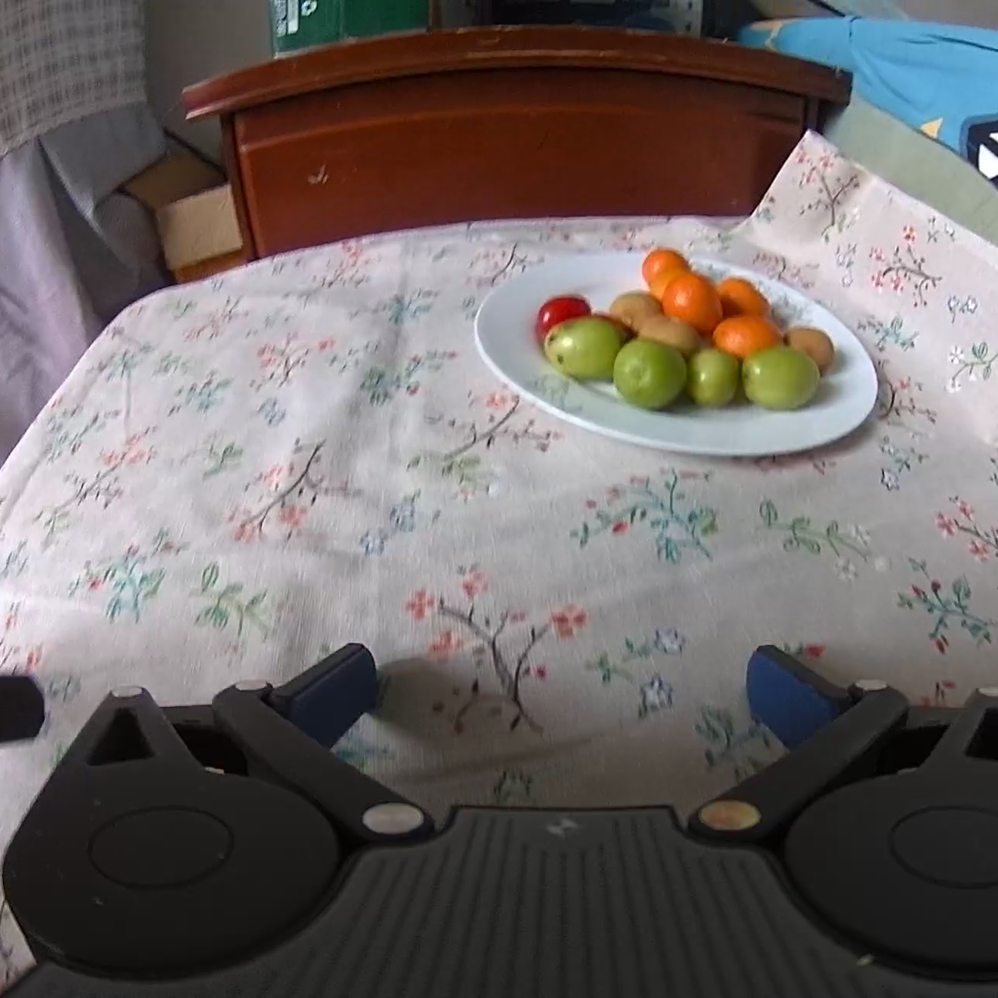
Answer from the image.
Would the green fruit located at <651, 372> go between two walls 4.9 cm apart? (Y/N)
=> Y
Tell me the distance from the camera to the white plate. (Unit: cm) Digits only.
=> 22.0
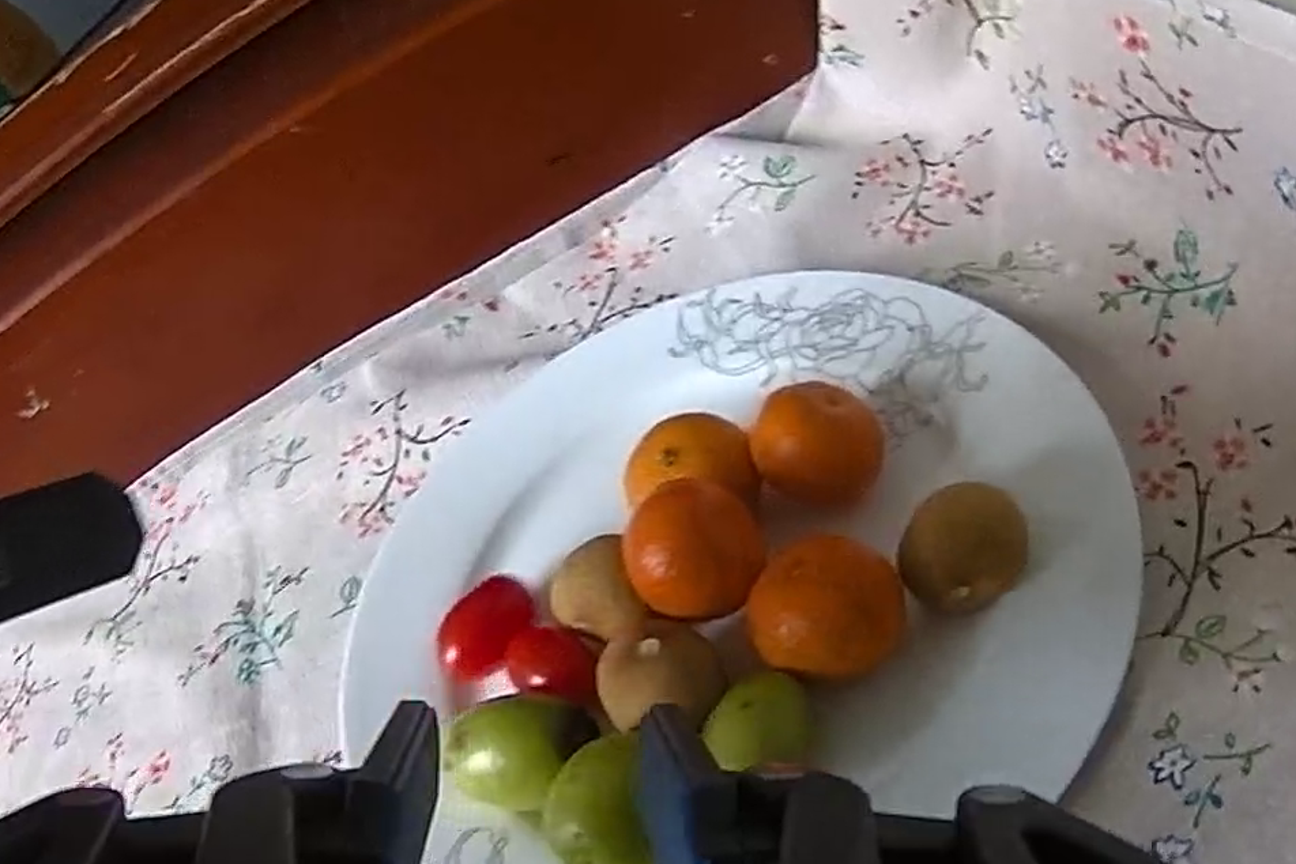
Would the orange fruit located at <689, 547> go between two walls 7 cm apart? (Y/N)
=> Y
Tell me the distance from the camera to the white plate. (Unit: cm) Digits only.
=> 18.7
